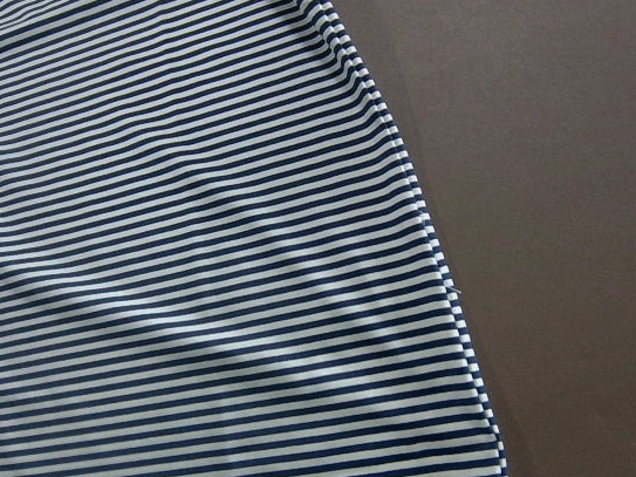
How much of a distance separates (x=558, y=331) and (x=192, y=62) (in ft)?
0.755

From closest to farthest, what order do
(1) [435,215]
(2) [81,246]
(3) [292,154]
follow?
(1) [435,215]
(3) [292,154]
(2) [81,246]

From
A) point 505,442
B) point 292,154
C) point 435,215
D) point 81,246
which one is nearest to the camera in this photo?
point 505,442

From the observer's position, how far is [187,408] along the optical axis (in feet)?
0.856

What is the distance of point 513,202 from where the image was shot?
9.52 inches

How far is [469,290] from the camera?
239 mm

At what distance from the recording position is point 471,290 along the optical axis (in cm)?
23.9

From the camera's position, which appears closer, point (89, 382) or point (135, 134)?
point (89, 382)

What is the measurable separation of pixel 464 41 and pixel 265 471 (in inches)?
8.81

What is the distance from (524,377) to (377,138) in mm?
126

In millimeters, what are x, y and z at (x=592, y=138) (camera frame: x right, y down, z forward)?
(122, -44, 238)

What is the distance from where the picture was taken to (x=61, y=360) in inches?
11.15

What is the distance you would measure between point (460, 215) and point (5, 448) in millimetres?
258

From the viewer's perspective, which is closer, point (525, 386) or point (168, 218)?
point (525, 386)

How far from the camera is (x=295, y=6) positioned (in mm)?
292

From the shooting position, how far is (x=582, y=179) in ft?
0.774

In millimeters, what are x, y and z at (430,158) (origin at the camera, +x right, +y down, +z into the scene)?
(53, -38, 256)

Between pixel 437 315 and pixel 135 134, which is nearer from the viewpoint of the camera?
pixel 437 315

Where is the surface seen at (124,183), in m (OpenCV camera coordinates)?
(-0.104, -0.030, 0.297)

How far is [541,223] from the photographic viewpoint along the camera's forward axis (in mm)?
237

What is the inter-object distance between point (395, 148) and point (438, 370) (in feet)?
0.338

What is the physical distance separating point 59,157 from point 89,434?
0.499 feet

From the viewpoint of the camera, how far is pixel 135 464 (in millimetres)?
262
